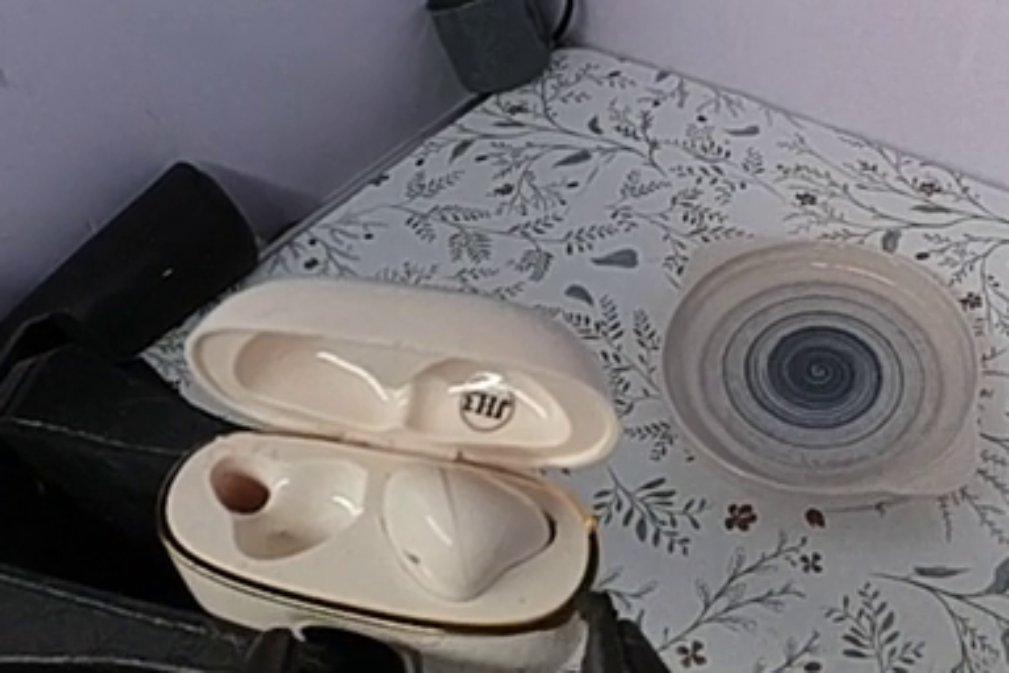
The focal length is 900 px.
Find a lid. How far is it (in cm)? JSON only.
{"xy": [474, 379], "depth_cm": 10.5}
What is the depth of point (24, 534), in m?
0.142
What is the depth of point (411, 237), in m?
0.653
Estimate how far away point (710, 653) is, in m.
0.370
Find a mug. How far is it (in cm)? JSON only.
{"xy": [497, 38], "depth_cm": 76.0}
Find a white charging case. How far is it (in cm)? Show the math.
Location: (387, 511)
Endpoints: (359, 632), (420, 291)
Apparent span = √((420 - 359)² + (632 - 291)²) = 346 px
Real span ≈ 4.0 cm
Depth = focal length · real span / apparent span = 900 · 4.0 / 346 = 10.4 cm
